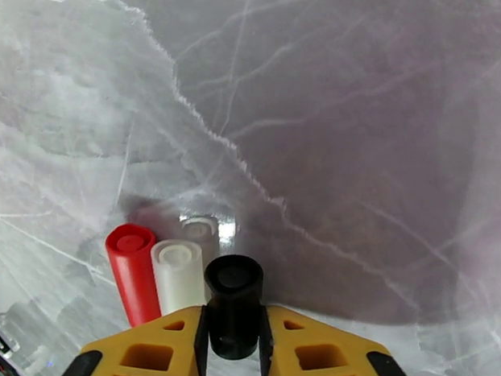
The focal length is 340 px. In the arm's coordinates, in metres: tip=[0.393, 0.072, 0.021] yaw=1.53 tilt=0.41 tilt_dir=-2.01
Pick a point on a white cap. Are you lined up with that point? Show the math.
White cap: at (176, 276)
Going straight down, the gripper lands at: (239, 319)
Gap right in the image ≈ -0.019 m
Gap up in the image ≈ 0.010 m
Image right, in the arm's axes = (cos(yaw), sin(yaw)) = (cos(1.53), sin(1.53)) = (0.041, 0.999)
Image up, in the arm's axes = (-sin(yaw), cos(yaw)) = (-0.999, 0.041)
Move = gap right × image right + gap up × image up = -0.019 × (0.041, 0.999) + 0.010 × (-0.999, 0.041) = (-0.011, -0.019) m
Goal = tip + move = (0.393, 0.072) + (-0.011, -0.019) = (0.382, 0.053) m
Distance to move = √((-0.011)² + (-0.019)²) = 0.022 m
Lined up (within 0.02 m)? 0.022 ≥ 0.02, so no
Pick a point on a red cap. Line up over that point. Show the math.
Red cap: at (133, 276)
Going straight down, the gripper lands at: (239, 319)
Gap right in the image ≈ -0.033 m
Gap up in the image ≈ 0.007 m
Image right, in the arm's axes = (cos(yaw), sin(yaw)) = (cos(1.53), sin(1.53)) = (0.041, 0.999)
Image up, in the arm's axes = (-sin(yaw), cos(yaw)) = (-0.999, 0.041)
Move = gap right × image right + gap up × image up = -0.033 × (0.041, 0.999) + 0.007 × (-0.999, 0.041) = (-0.008, -0.033) m
Goal = tip + move = (0.393, 0.072) + (-0.008, -0.033) = (0.385, 0.039) m
Distance to move = √((-0.008)² + (-0.033)²) = 0.034 m
Already lined up (within 0.02 m)? 0.034 ≥ 0.02, so no
